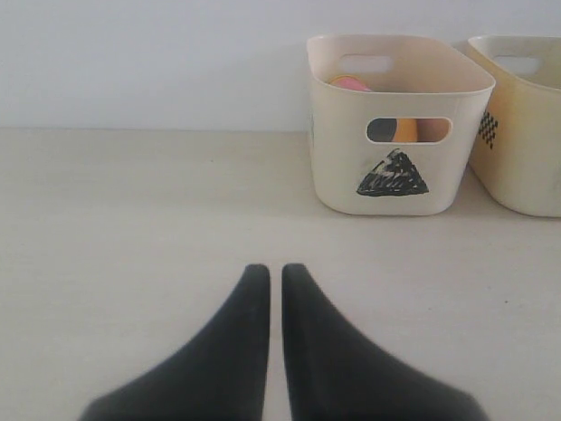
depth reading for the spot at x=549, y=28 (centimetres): 60.6
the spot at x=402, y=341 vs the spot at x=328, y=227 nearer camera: spot at x=402, y=341
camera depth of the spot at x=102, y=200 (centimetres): 50.8
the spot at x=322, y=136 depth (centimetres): 45.5
